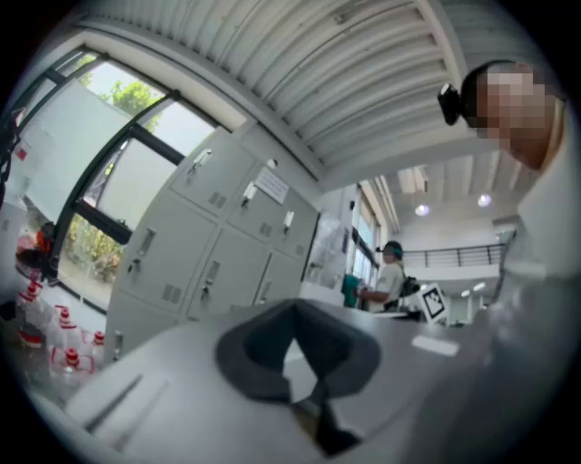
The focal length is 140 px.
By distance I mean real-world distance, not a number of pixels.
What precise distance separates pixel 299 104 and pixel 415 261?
697.6cm

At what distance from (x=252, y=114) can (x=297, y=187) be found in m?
1.005

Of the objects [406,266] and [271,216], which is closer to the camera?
[271,216]

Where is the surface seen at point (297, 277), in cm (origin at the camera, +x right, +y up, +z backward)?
(3.9, -29.9, -85.9)

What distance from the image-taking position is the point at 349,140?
1.407 metres

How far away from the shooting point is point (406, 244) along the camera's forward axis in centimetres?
522.4

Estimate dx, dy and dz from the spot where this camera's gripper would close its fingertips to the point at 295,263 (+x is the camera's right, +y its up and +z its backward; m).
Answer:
(0.019, -0.149, -0.752)

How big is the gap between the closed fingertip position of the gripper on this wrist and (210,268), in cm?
56.4

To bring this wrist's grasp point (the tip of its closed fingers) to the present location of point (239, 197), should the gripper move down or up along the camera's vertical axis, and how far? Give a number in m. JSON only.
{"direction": "up", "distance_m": 0.230}

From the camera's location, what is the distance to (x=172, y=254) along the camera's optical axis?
17.19 inches

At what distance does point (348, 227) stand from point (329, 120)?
181.0cm

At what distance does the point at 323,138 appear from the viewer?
148.2 cm

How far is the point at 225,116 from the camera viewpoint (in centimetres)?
117.9

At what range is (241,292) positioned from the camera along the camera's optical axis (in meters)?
0.614

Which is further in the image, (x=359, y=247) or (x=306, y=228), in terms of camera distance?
(x=359, y=247)

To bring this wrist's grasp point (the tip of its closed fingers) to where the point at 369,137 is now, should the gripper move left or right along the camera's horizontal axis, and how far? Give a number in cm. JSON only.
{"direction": "right", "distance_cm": 90.7}

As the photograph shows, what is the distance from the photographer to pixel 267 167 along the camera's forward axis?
787 mm

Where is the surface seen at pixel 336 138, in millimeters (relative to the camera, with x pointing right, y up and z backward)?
(547, 1141, -1426)

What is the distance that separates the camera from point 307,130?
1.455 meters

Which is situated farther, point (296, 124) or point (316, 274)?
point (296, 124)

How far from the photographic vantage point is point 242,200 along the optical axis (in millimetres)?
668

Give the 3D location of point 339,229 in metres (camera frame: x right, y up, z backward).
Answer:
(0.486, 0.022, -1.319)

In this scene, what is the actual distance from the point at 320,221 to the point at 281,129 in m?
1.197

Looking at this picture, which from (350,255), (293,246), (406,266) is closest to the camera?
(293,246)

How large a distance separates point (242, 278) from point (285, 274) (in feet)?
0.870

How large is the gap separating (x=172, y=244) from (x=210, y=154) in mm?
451

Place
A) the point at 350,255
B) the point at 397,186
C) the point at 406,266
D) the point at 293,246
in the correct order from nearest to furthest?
1. the point at 293,246
2. the point at 350,255
3. the point at 397,186
4. the point at 406,266
